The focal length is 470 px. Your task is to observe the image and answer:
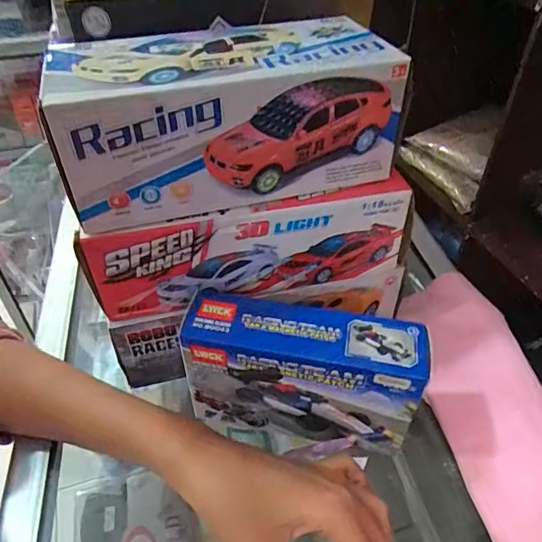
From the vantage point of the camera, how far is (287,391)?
0.969 ft

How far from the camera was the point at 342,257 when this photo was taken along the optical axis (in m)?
0.323

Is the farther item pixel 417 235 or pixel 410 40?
pixel 410 40

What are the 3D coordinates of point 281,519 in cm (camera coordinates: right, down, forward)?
(0.5, 12.6, 23.7)

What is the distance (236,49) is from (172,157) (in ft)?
0.239

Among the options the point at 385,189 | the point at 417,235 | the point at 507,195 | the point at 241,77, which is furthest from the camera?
the point at 507,195

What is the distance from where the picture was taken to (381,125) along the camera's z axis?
0.277 meters

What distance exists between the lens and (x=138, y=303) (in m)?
0.303

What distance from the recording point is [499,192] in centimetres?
70.5

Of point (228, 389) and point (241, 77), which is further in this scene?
point (228, 389)

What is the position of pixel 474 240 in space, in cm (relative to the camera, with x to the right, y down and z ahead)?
(33.2, -4.9, 76.4)

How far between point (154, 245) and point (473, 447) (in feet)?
0.779

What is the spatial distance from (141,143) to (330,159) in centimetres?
11.1

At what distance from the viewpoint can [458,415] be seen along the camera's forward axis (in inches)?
12.46

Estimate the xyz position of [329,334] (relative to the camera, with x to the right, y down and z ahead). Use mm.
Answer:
(35, 38, 280)

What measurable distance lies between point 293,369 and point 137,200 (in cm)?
13.1

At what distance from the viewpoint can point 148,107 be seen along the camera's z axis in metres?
0.221

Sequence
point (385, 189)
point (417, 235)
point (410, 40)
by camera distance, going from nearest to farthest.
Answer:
point (385, 189) < point (417, 235) < point (410, 40)

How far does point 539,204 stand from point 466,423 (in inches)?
19.33

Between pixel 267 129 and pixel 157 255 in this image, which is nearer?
pixel 267 129

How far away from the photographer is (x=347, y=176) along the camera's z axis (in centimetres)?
29.3

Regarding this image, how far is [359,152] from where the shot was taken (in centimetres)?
28.5

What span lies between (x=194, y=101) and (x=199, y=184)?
0.047 meters
